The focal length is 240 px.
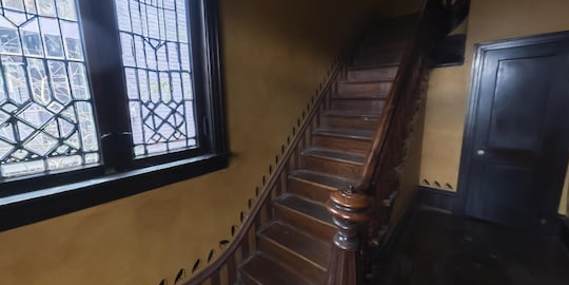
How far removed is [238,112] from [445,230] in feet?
7.73

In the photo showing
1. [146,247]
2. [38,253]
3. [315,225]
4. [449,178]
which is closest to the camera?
[38,253]

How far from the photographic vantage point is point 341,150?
225cm

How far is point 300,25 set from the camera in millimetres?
2189

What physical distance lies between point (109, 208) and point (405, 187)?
242 cm

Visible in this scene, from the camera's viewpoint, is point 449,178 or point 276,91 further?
point 449,178

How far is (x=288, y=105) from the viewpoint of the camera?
84.5 inches

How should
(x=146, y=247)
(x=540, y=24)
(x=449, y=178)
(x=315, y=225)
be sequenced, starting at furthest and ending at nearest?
(x=449, y=178), (x=540, y=24), (x=315, y=225), (x=146, y=247)

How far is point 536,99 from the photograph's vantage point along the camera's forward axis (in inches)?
90.7

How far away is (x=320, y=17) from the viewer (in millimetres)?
2422

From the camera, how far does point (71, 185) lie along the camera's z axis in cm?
108

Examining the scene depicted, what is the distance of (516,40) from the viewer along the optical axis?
2.33m

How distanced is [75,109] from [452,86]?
325 cm

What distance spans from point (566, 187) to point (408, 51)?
209 centimetres

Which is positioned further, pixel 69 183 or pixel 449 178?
pixel 449 178

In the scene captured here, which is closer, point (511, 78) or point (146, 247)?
point (146, 247)

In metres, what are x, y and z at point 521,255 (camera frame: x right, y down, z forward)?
(2.00, 0.96, 2.12)

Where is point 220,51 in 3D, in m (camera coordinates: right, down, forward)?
(-0.42, -0.60, 1.57)

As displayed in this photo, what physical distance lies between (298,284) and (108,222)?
48.1 inches

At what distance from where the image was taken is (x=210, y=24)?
150cm

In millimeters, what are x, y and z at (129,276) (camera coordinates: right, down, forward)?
(-854, 730, 1311)

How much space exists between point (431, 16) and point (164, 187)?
261cm

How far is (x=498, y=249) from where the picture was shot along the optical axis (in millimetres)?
2205
